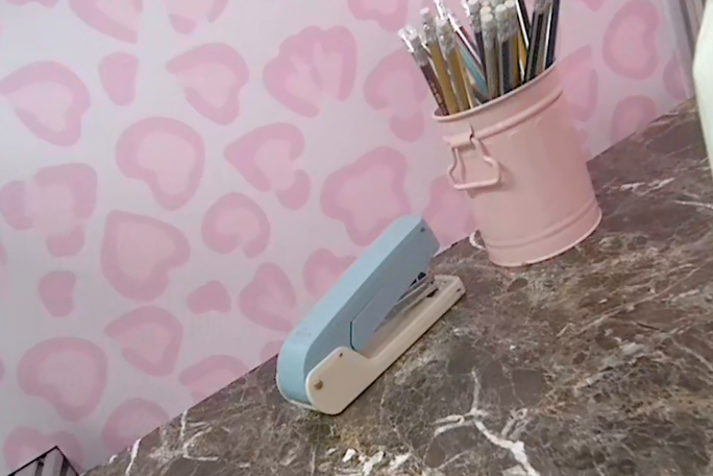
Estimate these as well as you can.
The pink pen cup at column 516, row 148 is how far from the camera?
About 47.5 cm
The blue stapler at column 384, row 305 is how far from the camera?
About 47.3 cm
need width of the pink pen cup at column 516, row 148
About 9.0 cm
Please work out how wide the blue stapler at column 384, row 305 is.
About 6.3 cm
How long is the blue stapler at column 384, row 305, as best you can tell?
About 14.5 cm
